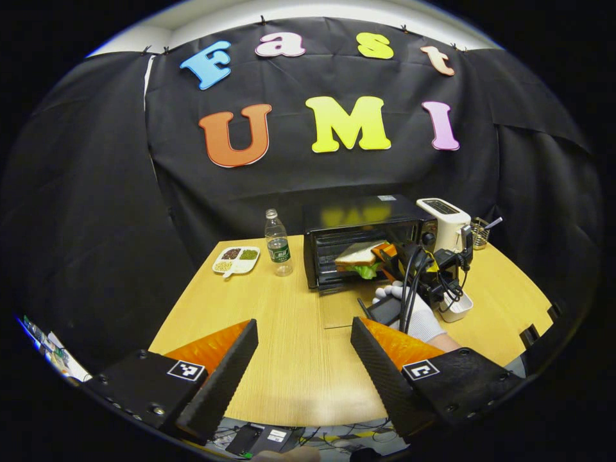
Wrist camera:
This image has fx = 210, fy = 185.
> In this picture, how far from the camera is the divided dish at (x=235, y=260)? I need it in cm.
Roughly 63.5 centimetres from the viewpoint.
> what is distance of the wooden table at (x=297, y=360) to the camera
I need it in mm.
312 millimetres, roughly.
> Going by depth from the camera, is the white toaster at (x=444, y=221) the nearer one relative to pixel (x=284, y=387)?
no
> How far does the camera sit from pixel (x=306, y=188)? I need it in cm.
Roughly 80.1 centimetres from the viewpoint.
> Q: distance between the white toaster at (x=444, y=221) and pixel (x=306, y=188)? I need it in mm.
Straight line: 528 millimetres.
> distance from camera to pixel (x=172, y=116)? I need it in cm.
Roughly 59.9 centimetres.
